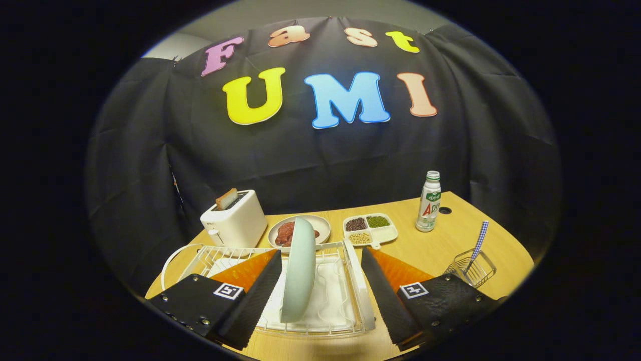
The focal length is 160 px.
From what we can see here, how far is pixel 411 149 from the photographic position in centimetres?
69.7

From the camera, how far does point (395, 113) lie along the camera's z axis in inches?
25.55

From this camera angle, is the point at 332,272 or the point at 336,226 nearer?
the point at 332,272

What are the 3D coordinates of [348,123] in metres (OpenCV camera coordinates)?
(0.107, -0.319, 0.660)

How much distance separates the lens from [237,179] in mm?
696

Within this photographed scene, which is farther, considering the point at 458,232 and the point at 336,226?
the point at 336,226

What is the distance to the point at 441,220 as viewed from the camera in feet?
1.40

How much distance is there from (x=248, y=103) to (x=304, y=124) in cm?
30.8

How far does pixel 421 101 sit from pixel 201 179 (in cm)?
123.4

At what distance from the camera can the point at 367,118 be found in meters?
0.66

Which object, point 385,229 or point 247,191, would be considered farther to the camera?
point 247,191

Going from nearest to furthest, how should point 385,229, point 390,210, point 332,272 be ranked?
point 332,272, point 385,229, point 390,210

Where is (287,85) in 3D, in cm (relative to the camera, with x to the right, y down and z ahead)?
(-16.6, -52.6, 59.8)

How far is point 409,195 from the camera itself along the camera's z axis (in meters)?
0.76

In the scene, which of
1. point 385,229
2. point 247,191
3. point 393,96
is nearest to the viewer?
point 385,229

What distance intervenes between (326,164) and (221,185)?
528 millimetres

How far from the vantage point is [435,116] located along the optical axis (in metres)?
0.64

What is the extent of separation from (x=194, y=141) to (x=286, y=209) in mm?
649

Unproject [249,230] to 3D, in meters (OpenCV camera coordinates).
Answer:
(-0.215, 0.145, 0.424)

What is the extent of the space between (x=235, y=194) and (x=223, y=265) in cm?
26.1

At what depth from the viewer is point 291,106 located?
62.9 centimetres

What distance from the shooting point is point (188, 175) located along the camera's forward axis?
2.185 feet

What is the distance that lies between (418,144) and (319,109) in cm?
51.3
